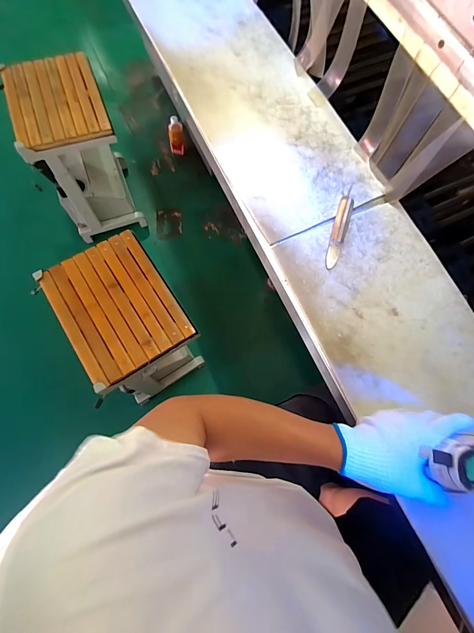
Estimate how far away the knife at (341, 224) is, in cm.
62.2
